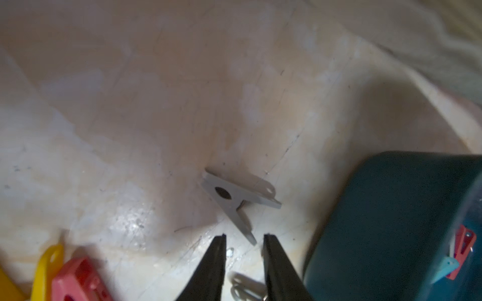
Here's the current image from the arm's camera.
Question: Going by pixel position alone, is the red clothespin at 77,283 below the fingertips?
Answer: Yes.

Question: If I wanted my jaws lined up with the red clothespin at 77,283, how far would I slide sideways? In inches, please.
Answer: 3.1 inches left.

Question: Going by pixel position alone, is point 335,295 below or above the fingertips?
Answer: Below.

